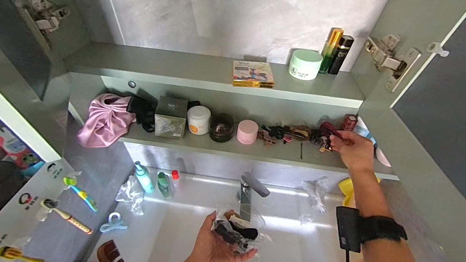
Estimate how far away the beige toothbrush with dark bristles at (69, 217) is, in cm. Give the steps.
Opposite edges: (42, 200), (92, 230)
Actual size ≈ 12.3 cm
Size in the image = √((92 - 42)² + (230 - 200)²) = 58 px
Focal length ≈ 200 px
Depth = focal length · actual size / size in the image = 200 · 12.3 / 58 = 42.4 cm
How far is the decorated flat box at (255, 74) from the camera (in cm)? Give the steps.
Opposite edges: (232, 73), (272, 75)
Actual size ≈ 7.8 cm
Size in the image = √((272 - 232)² + (75 - 73)²) = 40 px
Depth = focal length · actual size / size in the image = 200 · 7.8 / 40 = 39.0 cm
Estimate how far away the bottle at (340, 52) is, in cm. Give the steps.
Opposite edges: (349, 35), (331, 74)
Actual size ≈ 8.6 cm
Size in the image = √((349 - 331)² + (74 - 35)²) = 43 px
Depth = focal length · actual size / size in the image = 200 · 8.6 / 43 = 40.0 cm
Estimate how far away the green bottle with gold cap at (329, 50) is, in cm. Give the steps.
Opposite edges: (338, 27), (321, 73)
Actual size ≈ 9.7 cm
Size in the image = √((338 - 321)² + (73 - 27)²) = 49 px
Depth = focal length · actual size / size in the image = 200 · 9.7 / 49 = 39.6 cm
